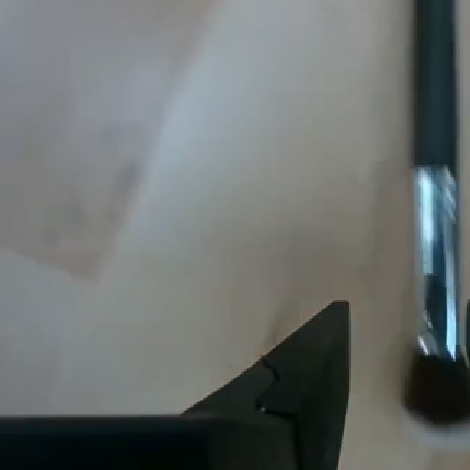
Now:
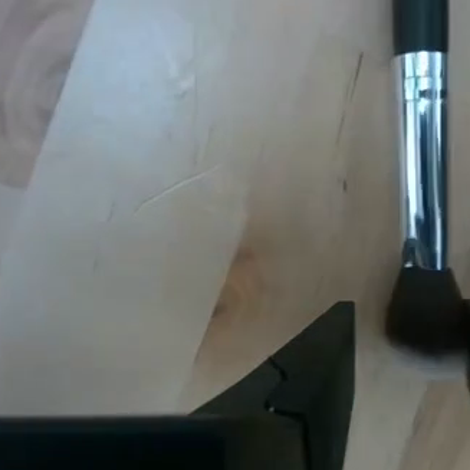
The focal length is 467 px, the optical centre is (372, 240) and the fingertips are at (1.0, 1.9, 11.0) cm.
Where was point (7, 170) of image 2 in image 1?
[82, 266]
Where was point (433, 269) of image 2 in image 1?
[448, 359]
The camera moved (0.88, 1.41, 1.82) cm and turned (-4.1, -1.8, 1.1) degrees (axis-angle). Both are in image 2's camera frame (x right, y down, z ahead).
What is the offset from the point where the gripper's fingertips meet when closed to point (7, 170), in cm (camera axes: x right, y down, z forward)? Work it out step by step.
Same point in image 1: (82, 266)
Lens distortion: small
Without the rotation = (82, 266) rotated by (4.1, 1.8, -1.1) degrees = (103, 238)
Disparity in x = 103 - 7 = 96 px
Pixels from centre = 103 - 372 = -269 px
Depth = (focal length × move right - pixels from centre × move ahead) / disparity = (467 × 0.88 - (-269) × 1.82) / 96 = (410.96 - (-489.58)) / 96 = 900.54 / 96 = 9.4 cm
Right of the camera = (x - centre x) × depth / focal length = (7 - 372) × 9.4 / 467 = -7.3 cm
Down from the camera = (y - centre y) × depth / focal length = (170 - 240) × 9.4 / 467 = -1.4 cm
From the fingertips = (right, down, depth) - fingertips = (-7.3, -1.4, 9.4) - (1.0, 1.9, 11.0) = (-8.3, -3.3, -1.6) cm
Between the fingers? no
